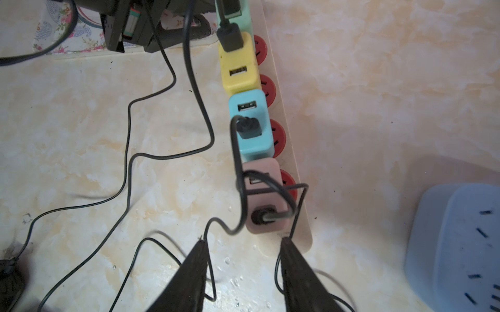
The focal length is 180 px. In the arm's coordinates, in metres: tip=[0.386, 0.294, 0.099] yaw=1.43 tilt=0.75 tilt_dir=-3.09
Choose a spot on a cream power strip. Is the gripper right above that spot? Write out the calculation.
Cream power strip: pixel (304, 237)
Going straight down, the gripper lands at: (256, 232)
Error right in the picture ≈ 0.040 m
Error up in the picture ≈ -0.001 m
Picture right, in the arm's axes = (cos(yaw), sin(yaw)) = (cos(1.43), sin(1.43)) = (0.140, 0.990)
Picture up, in the arm's axes = (-sin(yaw), cos(yaw)) = (-0.990, 0.140)
Move = error right · picture right + error up · picture up = 0.040 · (0.140, 0.990) + (-0.001) · (-0.990, 0.140) = (0.007, 0.039) m
Target = tip + move = (0.386, 0.294) + (0.007, 0.039) = (0.393, 0.333) m
Distance to move = √(0.007² + 0.039²) = 0.040 m
Lined up (within 0.02 m)? 0.040 ≥ 0.02, so no
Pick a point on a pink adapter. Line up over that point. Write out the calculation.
Pink adapter: pixel (264, 197)
Going straight down, the gripper lands at: (256, 232)
Error right in the picture ≈ 0.011 m
Error up in the picture ≈ 0.026 m
Picture right, in the arm's axes = (cos(yaw), sin(yaw)) = (cos(1.43), sin(1.43)) = (0.140, 0.990)
Picture up, in the arm's axes = (-sin(yaw), cos(yaw)) = (-0.990, 0.140)
Move = error right · picture right + error up · picture up = 0.011 · (0.140, 0.990) + 0.026 · (-0.990, 0.140) = (-0.024, 0.015) m
Target = tip + move = (0.386, 0.294) + (-0.024, 0.015) = (0.362, 0.309) m
Distance to move = √((-0.024)² + 0.015²) = 0.028 m
Lined up to begin with (within 0.02 m)? 0.028 ≥ 0.02, so no
